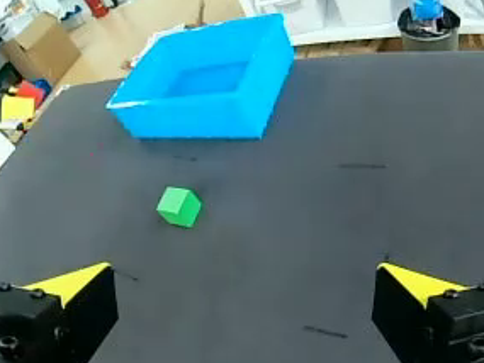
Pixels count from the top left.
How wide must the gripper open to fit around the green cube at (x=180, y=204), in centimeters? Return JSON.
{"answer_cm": 4.5}
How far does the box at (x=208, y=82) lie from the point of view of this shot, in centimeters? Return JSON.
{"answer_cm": 54.0}
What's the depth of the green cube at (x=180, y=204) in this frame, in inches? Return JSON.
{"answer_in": 14.0}
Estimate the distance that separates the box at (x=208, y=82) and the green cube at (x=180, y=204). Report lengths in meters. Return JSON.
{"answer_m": 0.242}
